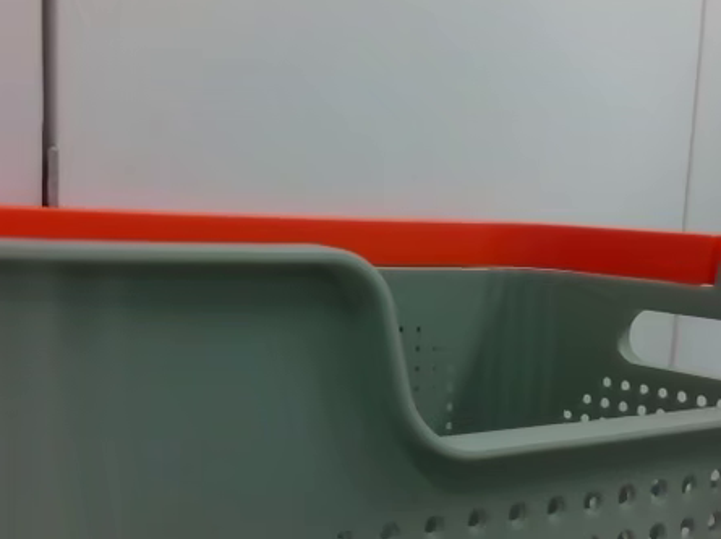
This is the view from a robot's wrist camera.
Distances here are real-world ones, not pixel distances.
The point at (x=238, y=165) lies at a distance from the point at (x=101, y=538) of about 31.0 cm.
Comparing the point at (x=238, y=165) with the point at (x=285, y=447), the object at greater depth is the point at (x=238, y=165).
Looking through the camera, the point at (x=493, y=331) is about 51.1 cm away.
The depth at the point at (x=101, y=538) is 15.6 cm.
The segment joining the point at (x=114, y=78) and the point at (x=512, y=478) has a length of 28.5 cm.
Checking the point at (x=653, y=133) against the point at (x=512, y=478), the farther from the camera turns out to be the point at (x=653, y=133).
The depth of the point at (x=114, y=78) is 41.7 cm.
